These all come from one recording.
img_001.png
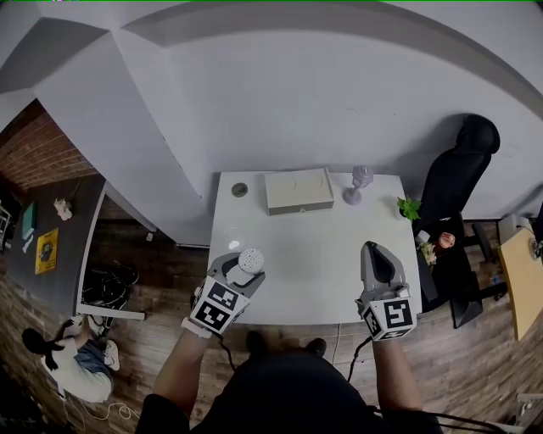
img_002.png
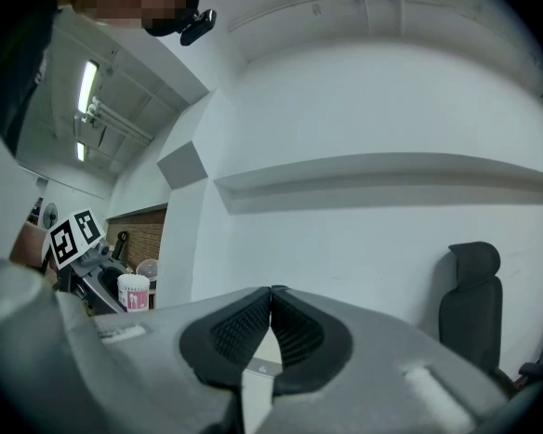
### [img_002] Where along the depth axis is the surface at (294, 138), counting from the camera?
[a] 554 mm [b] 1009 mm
a

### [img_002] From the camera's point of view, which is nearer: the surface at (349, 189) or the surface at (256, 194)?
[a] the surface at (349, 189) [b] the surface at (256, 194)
a

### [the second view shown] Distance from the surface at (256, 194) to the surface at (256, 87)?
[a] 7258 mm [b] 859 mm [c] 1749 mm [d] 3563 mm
b

